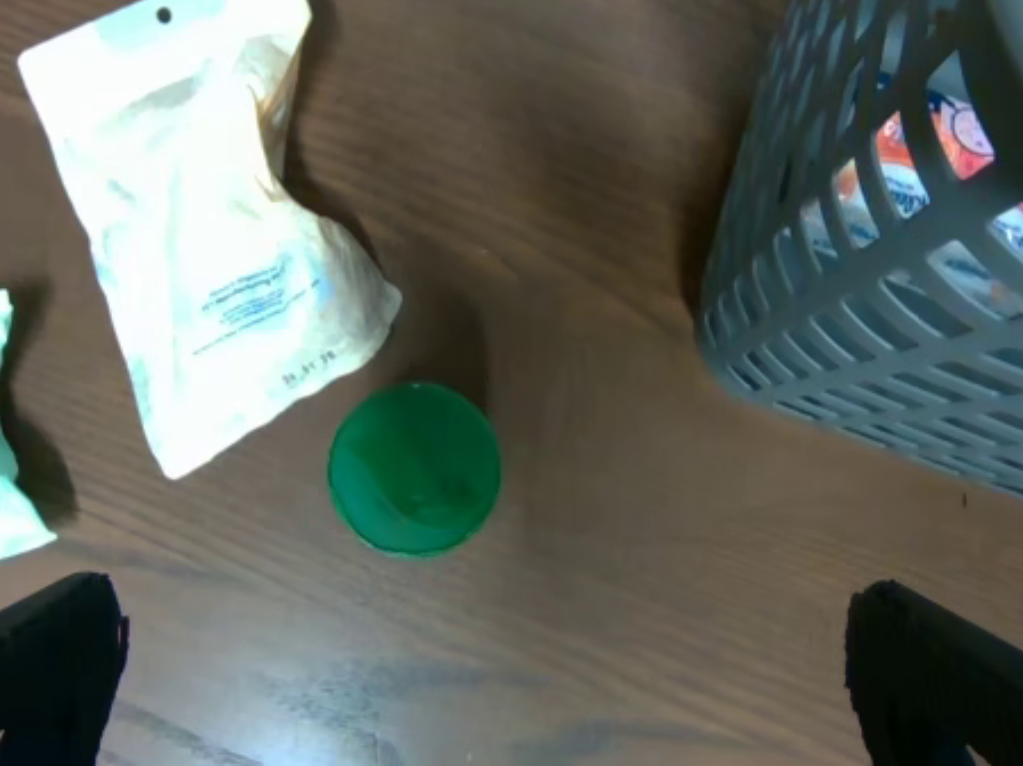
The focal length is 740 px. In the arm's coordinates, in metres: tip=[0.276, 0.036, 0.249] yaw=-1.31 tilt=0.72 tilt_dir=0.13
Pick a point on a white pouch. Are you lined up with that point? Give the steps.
White pouch: pixel (251, 298)
Spot straight below the gripper: (419, 568)
Gap right in the image ≈ -0.080 m
Gap up in the image ≈ 0.116 m
Image right, in the arm's axes = (cos(yaw), sin(yaw)) = (cos(-1.31), sin(-1.31)) = (0.258, -0.966)
Image up, in the arm's axes = (-sin(yaw), cos(yaw)) = (0.966, 0.258)
Move = gap right × image right + gap up × image up = -0.080 × (0.258, -0.966) + 0.116 × (0.966, 0.258) = (0.091, 0.107) m
Target = tip + move = (0.276, 0.036) + (0.091, 0.107) = (0.367, 0.143) m
Distance to move = √(0.091² + 0.107²) = 0.140 m
Lined up (within 0.02 m)? 0.140 ≥ 0.02, so no
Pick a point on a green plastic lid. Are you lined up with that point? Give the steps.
Green plastic lid: pixel (414, 448)
Spot straight below the gripper: (419, 568)
Gap right in the image ≈ -0.006 m
Gap up in the image ≈ 0.045 m
Image right, in the arm's axes = (cos(yaw), sin(yaw)) = (cos(-1.31), sin(-1.31)) = (0.258, -0.966)
Image up, in the arm's axes = (-sin(yaw), cos(yaw)) = (0.966, 0.258)
Move = gap right × image right + gap up × image up = -0.006 × (0.258, -0.966) + 0.045 × (0.966, 0.258) = (0.042, 0.017) m
Target = tip + move = (0.276, 0.036) + (0.042, 0.017) = (0.318, 0.053) m
Distance to move = √(0.042² + 0.017²) = 0.045 m
Lined up (within 0.02 m)? 0.045 ≥ 0.02, so no
